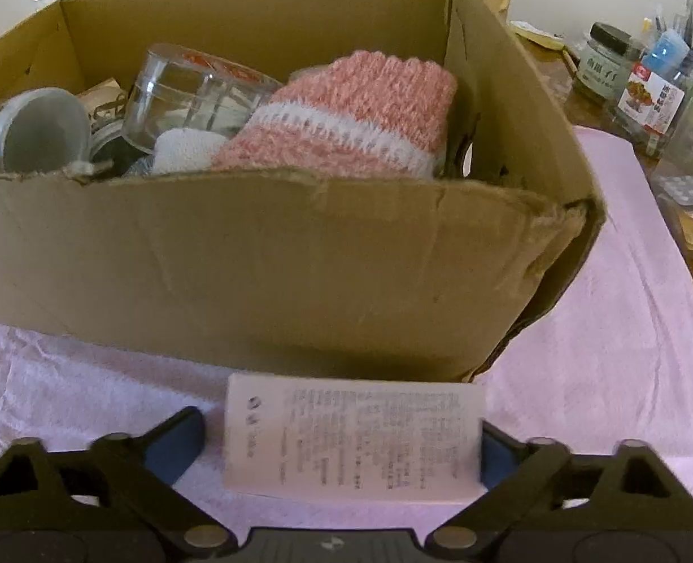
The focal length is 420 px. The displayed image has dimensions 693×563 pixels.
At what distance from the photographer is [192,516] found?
57 mm

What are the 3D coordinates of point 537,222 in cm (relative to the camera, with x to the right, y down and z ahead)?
(3.8, -1.2, 7.8)

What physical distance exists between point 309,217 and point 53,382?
152 millimetres

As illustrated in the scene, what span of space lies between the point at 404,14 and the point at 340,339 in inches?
8.57

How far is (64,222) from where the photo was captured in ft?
0.282

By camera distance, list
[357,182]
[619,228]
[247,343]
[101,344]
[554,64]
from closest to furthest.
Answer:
[357,182] → [247,343] → [101,344] → [619,228] → [554,64]

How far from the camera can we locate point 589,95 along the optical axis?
347 millimetres

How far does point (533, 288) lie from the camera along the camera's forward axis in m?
0.096

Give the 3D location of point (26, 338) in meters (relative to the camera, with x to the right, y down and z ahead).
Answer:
(-0.157, 0.024, 0.163)

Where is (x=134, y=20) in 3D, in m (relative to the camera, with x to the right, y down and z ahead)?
(-0.148, -0.192, 0.232)

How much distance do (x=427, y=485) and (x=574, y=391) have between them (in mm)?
97

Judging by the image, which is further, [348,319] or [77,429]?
[77,429]

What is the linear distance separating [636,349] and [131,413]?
23.7 cm

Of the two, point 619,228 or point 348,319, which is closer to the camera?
point 348,319

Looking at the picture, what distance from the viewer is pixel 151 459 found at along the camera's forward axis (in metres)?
0.087

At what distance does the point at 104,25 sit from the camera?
0.758 feet

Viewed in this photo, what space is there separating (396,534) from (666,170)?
12.91 inches

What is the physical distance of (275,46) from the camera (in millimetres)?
253

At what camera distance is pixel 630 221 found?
23.4cm

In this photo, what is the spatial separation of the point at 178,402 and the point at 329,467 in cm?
7.7

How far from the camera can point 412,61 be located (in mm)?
135

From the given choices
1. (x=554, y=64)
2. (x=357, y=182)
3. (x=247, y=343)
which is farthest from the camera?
(x=554, y=64)

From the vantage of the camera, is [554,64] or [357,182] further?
[554,64]
